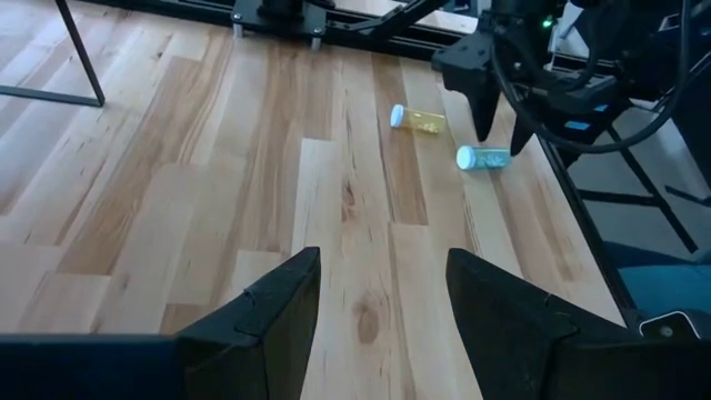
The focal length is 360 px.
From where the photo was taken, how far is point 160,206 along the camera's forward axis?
308mm

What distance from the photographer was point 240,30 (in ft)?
1.561

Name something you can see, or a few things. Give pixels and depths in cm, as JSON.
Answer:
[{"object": "blue-grey bottle", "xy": [486, 158], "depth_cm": 40.9}]

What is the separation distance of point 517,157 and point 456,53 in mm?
159

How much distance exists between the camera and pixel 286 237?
1.035 feet

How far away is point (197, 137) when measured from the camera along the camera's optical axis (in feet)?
1.191

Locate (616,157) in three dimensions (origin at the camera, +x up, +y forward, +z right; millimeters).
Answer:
(256, 1987, 1439)

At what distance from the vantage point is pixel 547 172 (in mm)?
442

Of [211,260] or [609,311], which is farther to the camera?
[609,311]

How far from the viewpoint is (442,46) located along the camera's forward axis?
0.546m

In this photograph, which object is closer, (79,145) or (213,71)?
(79,145)

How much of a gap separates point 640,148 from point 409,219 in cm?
237.8

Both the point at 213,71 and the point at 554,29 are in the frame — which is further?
the point at 213,71

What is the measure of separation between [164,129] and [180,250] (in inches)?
5.62

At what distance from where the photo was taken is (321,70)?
473mm

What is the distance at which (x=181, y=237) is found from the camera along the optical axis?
0.969ft

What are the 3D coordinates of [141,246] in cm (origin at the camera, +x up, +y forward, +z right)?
(-3.4, 28.4, -17.2)

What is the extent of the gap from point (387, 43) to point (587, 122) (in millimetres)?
390
